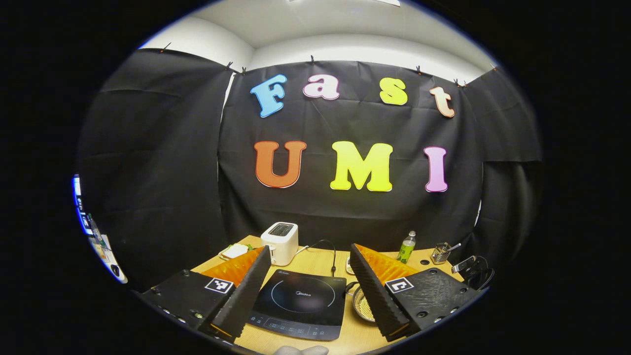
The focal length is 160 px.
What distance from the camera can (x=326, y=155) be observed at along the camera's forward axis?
843mm

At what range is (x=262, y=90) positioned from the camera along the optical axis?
88.1cm

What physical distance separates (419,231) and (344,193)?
1.791 ft

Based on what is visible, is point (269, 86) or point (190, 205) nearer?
point (190, 205)

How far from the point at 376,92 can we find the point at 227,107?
1.002 meters

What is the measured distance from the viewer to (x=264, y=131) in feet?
2.918

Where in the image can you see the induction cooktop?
(300,303)

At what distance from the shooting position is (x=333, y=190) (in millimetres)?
832

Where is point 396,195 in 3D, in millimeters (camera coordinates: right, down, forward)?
(443, 92, 765)

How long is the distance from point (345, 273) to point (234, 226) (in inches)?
29.31

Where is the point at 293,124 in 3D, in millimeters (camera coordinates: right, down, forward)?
(-122, -366, 868)

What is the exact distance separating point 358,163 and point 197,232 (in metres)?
1.042

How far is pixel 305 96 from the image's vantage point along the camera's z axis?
84.1 cm

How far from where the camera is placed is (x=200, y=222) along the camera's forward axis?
732 mm

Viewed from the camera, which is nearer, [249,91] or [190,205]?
[190,205]

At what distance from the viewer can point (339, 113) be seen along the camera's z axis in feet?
2.689

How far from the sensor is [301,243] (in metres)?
0.846
